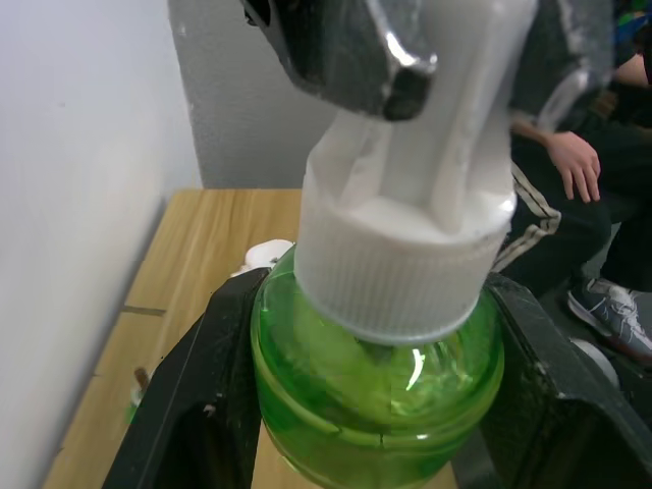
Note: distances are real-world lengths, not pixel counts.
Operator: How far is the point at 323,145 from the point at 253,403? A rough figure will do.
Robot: 43 millimeters
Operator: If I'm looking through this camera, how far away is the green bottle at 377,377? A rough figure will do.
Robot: 58 millimeters
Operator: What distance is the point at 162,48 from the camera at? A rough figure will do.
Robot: 582 millimeters
